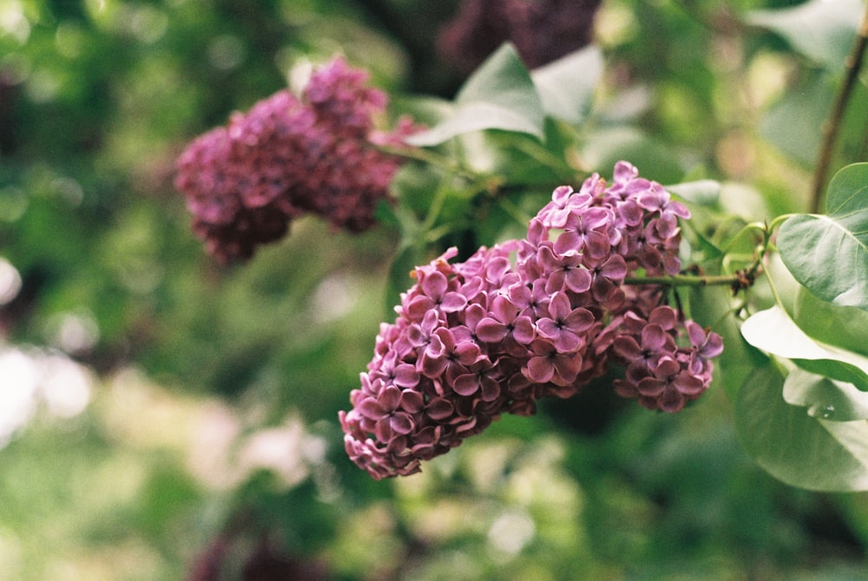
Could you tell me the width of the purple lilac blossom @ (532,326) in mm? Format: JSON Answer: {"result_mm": 58}
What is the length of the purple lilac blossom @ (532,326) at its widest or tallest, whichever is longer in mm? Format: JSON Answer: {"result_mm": 140}
